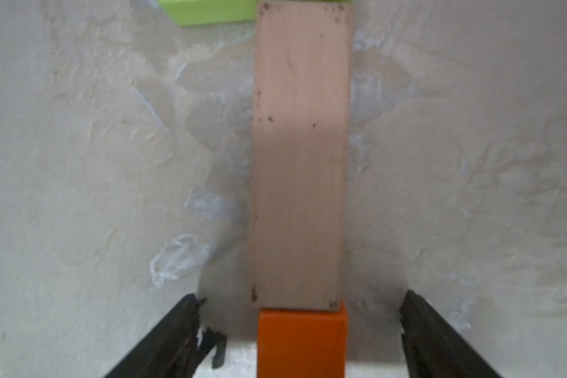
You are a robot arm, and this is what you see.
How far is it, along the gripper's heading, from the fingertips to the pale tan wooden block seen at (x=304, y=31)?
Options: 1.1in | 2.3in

1.1in

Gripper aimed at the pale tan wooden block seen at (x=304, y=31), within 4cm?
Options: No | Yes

No

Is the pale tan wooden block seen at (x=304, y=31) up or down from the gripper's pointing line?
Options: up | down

up

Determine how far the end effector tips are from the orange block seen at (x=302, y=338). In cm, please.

1.0cm

